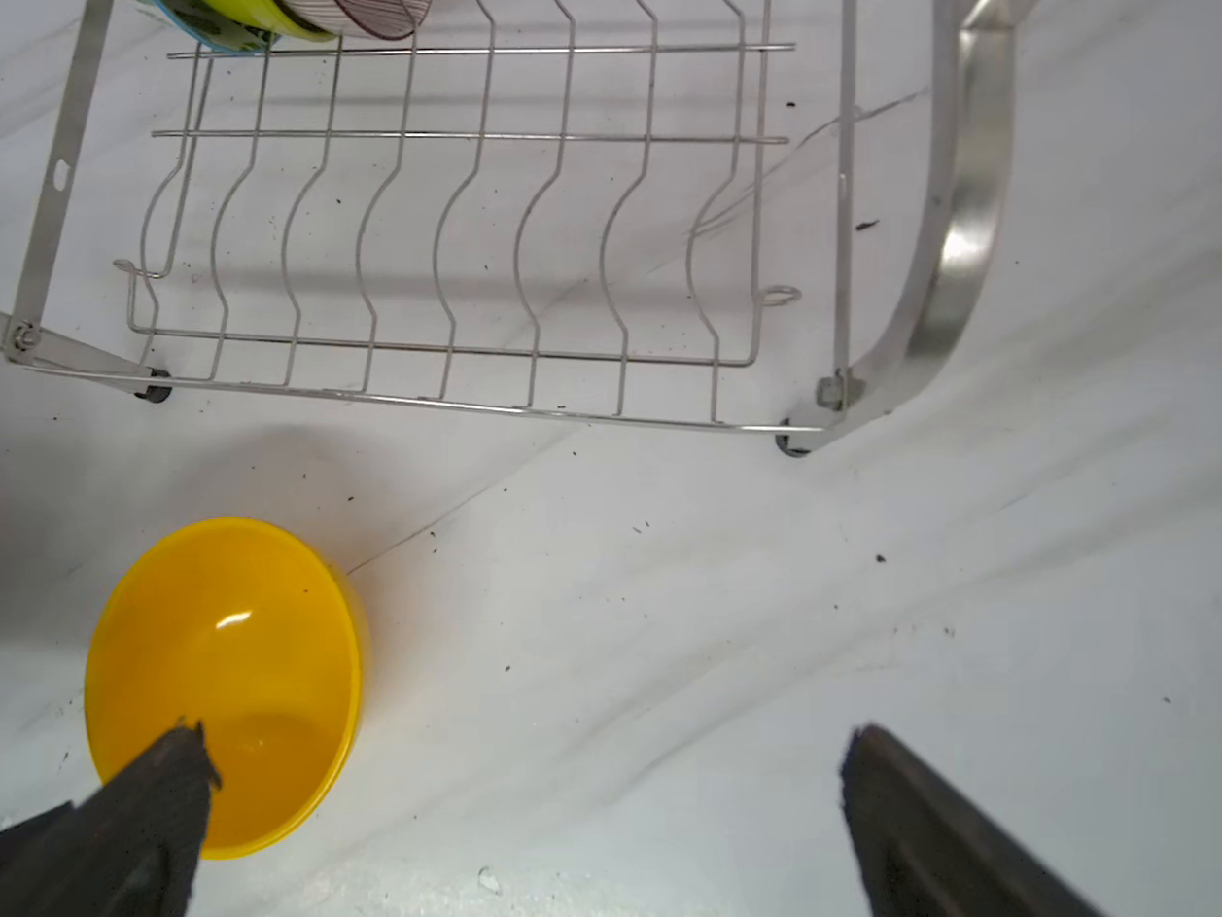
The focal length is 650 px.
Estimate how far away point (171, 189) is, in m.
0.352
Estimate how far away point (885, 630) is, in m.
0.258
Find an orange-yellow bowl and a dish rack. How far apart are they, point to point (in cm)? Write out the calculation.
Orange-yellow bowl: pixel (233, 622), depth ≈ 29.2 cm
Dish rack: pixel (499, 213), depth ≈ 31.7 cm
Gap across the image ≈ 21.4 cm
Depth gap = 31.7 - 29.2 = 2.5 cm
Straight-line distance = √(gap across the image² + depth gap²) = √(21.4² + 2.5²) = 21.5 cm
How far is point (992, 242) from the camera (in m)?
0.141
